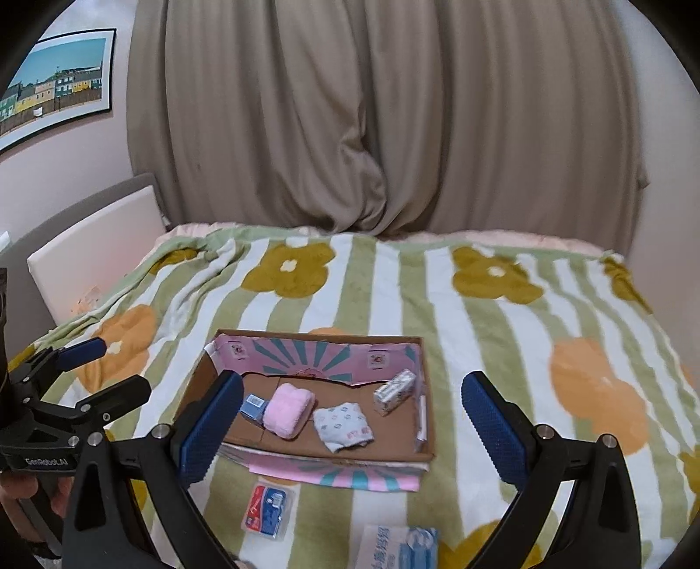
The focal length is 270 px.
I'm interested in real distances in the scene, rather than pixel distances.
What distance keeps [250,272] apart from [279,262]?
0.092m

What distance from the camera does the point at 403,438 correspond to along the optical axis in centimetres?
33.4

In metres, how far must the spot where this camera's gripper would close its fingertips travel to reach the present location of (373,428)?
0.267

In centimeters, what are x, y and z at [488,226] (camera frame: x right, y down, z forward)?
(51.2, -26.9, 88.5)

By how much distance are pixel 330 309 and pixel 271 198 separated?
643 millimetres

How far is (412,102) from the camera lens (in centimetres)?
62.5

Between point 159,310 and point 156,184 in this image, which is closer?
point 159,310

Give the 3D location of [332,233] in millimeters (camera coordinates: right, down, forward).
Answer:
(-61, -224, 900)

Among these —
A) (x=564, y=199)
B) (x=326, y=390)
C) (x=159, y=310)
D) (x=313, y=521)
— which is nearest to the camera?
(x=313, y=521)

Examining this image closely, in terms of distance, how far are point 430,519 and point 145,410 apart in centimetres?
50.8

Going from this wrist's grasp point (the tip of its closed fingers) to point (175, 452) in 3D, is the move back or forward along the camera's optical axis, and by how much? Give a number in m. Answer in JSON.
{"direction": "back", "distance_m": 0.071}

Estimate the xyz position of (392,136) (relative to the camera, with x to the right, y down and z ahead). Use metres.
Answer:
(0.129, -0.504, 0.721)

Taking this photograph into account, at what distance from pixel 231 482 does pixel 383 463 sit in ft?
0.764

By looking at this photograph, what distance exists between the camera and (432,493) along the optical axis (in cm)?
27.1

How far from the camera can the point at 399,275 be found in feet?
2.257

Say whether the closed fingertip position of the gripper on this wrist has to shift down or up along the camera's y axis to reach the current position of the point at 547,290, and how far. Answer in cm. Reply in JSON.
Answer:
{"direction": "up", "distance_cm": 5.8}

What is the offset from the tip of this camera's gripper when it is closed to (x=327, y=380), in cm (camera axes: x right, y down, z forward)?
(-3.9, 9.5, 29.3)

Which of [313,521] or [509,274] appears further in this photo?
[509,274]

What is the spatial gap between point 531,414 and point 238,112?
1.186m

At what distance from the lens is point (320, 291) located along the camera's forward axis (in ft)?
2.097

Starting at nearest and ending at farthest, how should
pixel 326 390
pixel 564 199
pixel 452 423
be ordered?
pixel 452 423 < pixel 326 390 < pixel 564 199

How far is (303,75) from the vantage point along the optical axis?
0.628 m

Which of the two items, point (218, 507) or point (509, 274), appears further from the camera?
point (509, 274)

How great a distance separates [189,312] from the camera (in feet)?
1.964

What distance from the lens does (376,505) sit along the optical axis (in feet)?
0.866

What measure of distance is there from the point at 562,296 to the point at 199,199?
4.526 ft

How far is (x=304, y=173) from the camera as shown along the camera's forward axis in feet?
2.797
